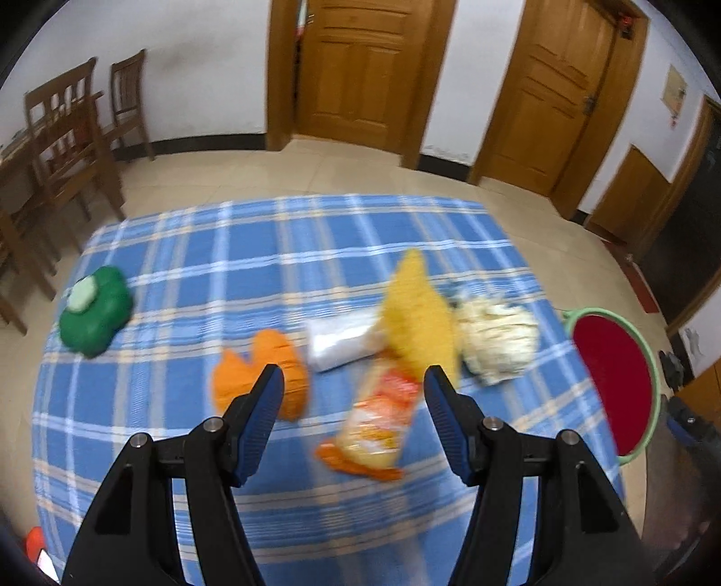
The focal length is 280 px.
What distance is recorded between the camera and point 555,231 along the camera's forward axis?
4.930 ft

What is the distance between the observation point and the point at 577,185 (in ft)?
4.895

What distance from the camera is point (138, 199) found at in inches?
47.12

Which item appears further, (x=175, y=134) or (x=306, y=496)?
(x=175, y=134)

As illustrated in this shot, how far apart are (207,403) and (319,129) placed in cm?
203.2

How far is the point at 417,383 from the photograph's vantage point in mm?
172

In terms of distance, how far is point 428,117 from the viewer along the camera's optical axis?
1.339 meters

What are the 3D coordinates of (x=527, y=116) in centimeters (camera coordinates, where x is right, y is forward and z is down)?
(118.8, 134.4, -126.1)

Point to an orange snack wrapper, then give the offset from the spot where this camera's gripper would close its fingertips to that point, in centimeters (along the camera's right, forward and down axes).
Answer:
[376, 420], offset (1.1, 2.2, 3.8)

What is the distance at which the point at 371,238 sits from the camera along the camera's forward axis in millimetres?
286

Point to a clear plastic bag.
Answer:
(341, 343)

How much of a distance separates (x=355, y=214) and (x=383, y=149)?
5.729 ft

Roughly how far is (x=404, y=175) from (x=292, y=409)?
1654 mm

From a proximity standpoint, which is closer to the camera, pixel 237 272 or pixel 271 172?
pixel 237 272

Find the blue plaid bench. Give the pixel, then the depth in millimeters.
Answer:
(180, 252), 244 millimeters

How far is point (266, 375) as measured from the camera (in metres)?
0.104

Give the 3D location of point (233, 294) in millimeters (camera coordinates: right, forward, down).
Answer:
(-106, 222, -3)

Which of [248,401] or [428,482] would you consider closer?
[248,401]

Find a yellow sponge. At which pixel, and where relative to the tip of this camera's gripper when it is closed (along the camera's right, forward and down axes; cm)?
(416, 316), offset (3.6, 3.4, -2.4)

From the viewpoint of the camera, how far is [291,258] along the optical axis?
0.836ft

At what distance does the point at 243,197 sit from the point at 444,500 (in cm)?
143.0

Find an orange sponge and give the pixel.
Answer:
[252, 376]
